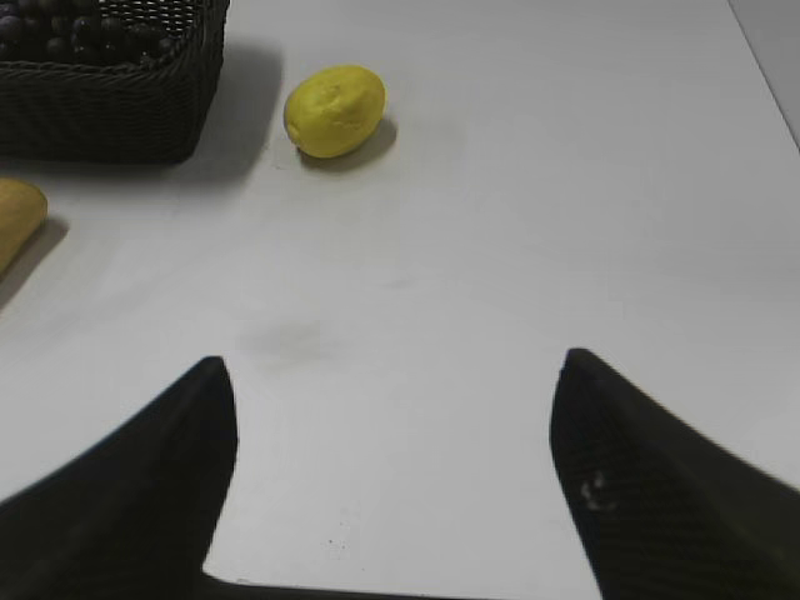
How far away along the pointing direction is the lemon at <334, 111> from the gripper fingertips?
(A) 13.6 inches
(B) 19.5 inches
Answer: A
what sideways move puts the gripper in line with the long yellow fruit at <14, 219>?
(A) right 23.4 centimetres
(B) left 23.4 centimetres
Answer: B
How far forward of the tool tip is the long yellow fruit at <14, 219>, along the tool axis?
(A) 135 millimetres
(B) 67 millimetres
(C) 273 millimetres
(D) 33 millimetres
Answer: C
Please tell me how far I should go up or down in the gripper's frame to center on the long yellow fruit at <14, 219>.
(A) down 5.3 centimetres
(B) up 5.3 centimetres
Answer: A
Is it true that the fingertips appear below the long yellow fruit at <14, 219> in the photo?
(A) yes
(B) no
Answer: A
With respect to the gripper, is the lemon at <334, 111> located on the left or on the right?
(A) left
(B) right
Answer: A
